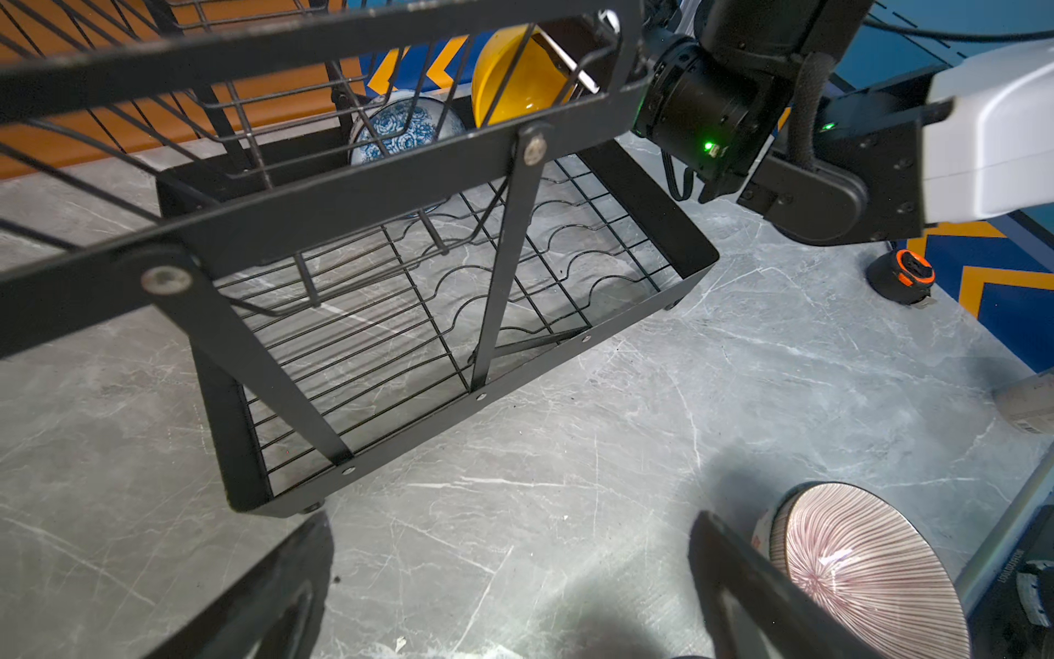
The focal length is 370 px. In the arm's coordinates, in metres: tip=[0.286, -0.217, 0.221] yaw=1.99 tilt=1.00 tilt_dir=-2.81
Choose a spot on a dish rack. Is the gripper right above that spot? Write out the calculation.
Dish rack: at (371, 294)
Where the gripper would land: (470, 548)
Offset right in the image ~ -0.106 m
Offset up in the image ~ 0.199 m
Image right, in the arm's axes = (cos(yaw), sin(yaw)) = (cos(1.99), sin(1.99)) = (-0.407, 0.913)
Image up, in the arm's axes = (-sin(yaw), cos(yaw)) = (-0.913, -0.407)
Move = offset right * image right + offset up * image up = -0.106 * (-0.407, 0.913) + 0.199 * (-0.913, -0.407) = (-0.139, -0.178) m
Goal = tip + move = (0.286, -0.217) + (-0.139, -0.178) = (0.147, -0.395) m
Distance to move = sqrt((-0.139)**2 + (-0.178)**2) = 0.226 m
Lined up (within 0.02 m)? 0.226 >= 0.02, so no
